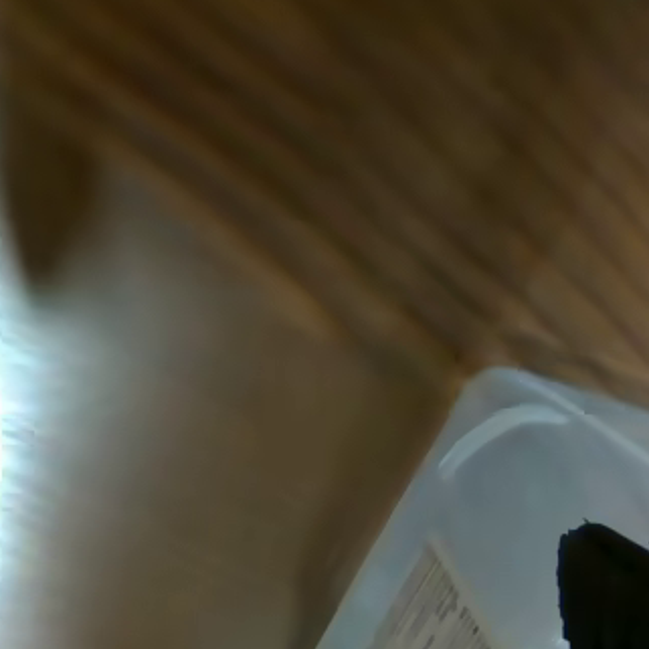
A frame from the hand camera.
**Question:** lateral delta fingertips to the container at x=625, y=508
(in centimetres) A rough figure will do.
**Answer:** Right 11 cm.

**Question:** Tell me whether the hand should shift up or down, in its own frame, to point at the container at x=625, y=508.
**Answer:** Down.

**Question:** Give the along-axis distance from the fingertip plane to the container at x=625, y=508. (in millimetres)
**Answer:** ~87 mm.

